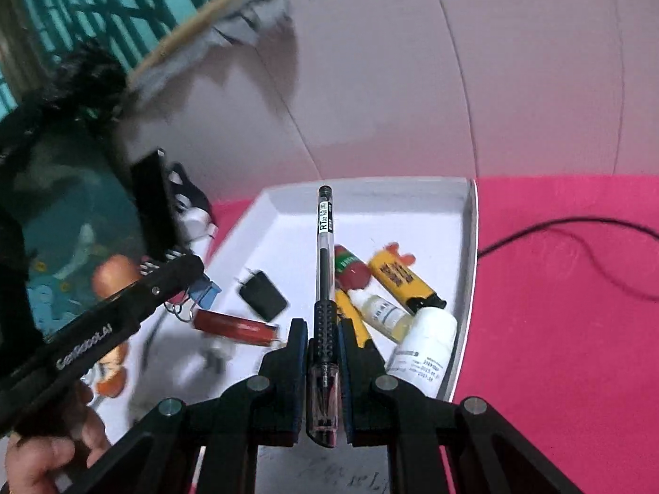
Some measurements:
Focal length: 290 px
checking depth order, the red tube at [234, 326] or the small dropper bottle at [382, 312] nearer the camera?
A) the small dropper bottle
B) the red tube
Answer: A
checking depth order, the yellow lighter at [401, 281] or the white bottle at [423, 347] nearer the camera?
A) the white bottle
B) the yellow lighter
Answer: A
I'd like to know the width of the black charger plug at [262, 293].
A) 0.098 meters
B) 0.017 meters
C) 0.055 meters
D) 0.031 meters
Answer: D
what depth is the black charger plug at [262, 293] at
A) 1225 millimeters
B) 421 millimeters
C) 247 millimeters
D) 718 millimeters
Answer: C
